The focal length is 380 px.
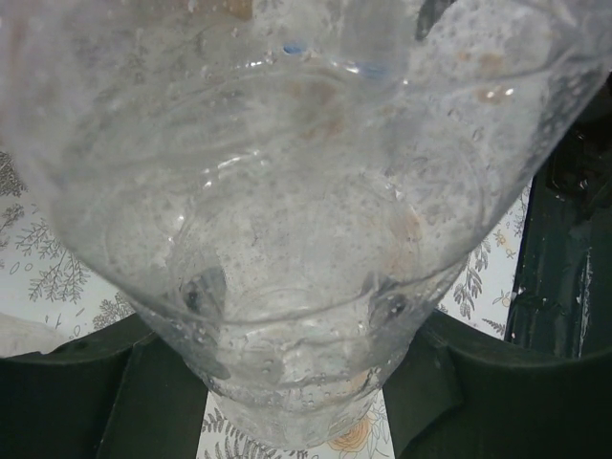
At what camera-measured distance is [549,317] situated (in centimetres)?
35.2

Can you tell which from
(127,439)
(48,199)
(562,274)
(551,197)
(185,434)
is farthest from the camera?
(551,197)

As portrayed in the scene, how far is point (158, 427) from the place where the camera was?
0.276 ft

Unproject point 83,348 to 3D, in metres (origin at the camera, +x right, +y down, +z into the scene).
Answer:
(-0.043, 0.023, 0.075)

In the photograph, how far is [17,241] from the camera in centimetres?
33.1

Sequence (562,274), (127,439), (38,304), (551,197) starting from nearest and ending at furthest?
(127,439)
(38,304)
(562,274)
(551,197)

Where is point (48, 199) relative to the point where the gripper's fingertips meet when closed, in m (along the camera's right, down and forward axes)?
(-0.231, -0.049, 0.195)

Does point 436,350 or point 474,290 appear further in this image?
point 474,290

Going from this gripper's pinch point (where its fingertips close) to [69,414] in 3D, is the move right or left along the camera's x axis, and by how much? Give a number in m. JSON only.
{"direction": "left", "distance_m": 0.033}

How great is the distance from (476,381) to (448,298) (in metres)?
0.31

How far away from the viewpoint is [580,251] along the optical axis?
0.38 m

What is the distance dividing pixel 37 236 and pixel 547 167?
0.52m

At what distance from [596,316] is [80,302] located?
0.47 metres

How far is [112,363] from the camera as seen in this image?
0.06m

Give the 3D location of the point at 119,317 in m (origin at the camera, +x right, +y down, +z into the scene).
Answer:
(-0.152, 0.072, 0.315)

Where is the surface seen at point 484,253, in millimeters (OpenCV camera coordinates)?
(183, 21, 367)

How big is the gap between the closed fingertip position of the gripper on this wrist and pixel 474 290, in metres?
0.27

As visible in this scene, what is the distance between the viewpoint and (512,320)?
1.146 feet

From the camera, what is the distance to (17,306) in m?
0.31

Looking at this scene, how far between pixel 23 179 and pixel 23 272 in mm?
95

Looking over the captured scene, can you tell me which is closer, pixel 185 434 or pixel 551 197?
pixel 185 434

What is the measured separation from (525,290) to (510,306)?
0.078ft

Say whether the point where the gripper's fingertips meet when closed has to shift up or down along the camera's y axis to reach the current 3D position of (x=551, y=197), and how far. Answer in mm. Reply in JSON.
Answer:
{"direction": "up", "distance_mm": 56}

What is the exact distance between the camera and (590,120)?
0.40 meters

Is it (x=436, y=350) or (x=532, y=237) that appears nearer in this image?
(x=436, y=350)

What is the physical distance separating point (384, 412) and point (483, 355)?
0.27 metres

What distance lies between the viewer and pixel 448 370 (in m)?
0.07
